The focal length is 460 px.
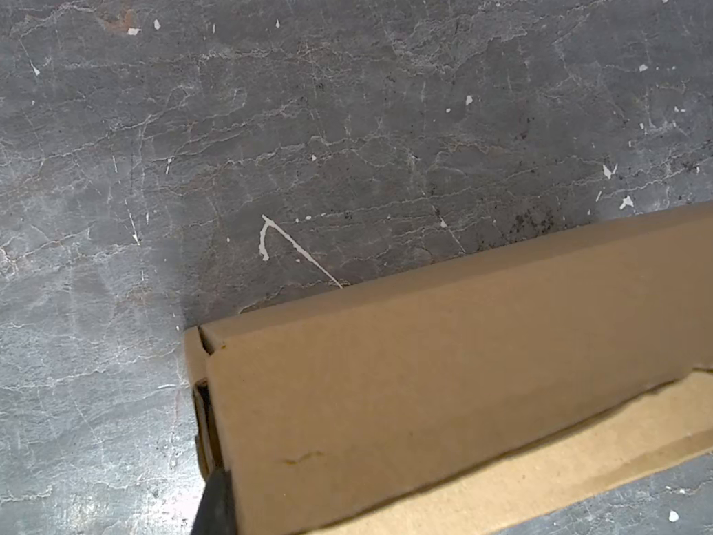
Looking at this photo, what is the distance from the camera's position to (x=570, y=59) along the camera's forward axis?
353 mm

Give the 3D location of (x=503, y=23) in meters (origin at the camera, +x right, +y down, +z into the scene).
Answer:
(0.093, -0.153, 0.332)

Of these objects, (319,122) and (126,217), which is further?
(319,122)

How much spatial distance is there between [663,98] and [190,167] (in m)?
0.337

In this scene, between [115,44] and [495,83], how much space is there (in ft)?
0.798

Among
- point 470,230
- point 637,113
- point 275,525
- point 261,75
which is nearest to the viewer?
point 275,525

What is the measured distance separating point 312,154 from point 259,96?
0.150ft

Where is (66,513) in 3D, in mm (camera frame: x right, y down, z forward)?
(-159, 127, 232)

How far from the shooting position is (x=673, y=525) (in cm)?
39.2

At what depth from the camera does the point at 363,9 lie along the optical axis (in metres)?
0.293

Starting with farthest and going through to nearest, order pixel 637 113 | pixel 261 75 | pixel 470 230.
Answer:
pixel 637 113 → pixel 470 230 → pixel 261 75

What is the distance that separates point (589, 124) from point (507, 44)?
0.255 ft

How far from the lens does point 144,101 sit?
241 millimetres

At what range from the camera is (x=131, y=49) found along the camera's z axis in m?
0.237

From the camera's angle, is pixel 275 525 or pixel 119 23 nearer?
pixel 275 525

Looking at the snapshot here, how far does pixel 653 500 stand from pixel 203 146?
37.5 cm

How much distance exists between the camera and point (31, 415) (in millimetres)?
222

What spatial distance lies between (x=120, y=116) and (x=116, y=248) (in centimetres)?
7.1

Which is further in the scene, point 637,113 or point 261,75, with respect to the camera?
point 637,113

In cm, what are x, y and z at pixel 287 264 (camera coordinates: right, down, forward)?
(-4.3, -0.2, 27.8)

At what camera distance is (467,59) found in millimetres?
322

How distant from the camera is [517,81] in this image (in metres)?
0.337

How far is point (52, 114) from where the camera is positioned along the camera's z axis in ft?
0.725
